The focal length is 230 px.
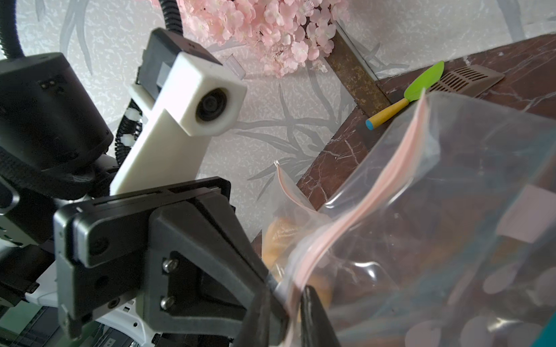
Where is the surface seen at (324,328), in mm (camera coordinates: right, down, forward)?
(14, 44, 70)

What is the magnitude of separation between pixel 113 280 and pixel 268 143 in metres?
0.634

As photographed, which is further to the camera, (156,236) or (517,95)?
(517,95)

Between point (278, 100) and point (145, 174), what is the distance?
2.074 feet

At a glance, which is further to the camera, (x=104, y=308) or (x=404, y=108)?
(x=404, y=108)

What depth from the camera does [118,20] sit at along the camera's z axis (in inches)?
22.23

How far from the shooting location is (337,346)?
64mm

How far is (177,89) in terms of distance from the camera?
0.102 m

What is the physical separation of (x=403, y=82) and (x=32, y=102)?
0.679 m

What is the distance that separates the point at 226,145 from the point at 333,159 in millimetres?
325

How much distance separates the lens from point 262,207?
30.22 inches

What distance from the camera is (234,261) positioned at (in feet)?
0.364

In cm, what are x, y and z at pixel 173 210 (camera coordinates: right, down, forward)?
(-5.4, 1.7, 12.0)

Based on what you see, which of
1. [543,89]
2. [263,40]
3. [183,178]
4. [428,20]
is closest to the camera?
[183,178]

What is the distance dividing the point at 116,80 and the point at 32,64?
569 millimetres

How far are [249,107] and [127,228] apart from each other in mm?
627

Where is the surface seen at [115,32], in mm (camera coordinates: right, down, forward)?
(-407, -331, 569)

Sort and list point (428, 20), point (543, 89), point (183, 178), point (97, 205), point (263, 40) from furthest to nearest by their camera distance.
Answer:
point (428, 20)
point (263, 40)
point (543, 89)
point (183, 178)
point (97, 205)

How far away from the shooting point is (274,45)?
17.74 inches

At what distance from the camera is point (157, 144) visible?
0.120 metres

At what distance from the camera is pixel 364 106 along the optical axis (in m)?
0.515

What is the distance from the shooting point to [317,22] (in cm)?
41.1

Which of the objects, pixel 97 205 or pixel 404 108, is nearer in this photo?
pixel 97 205
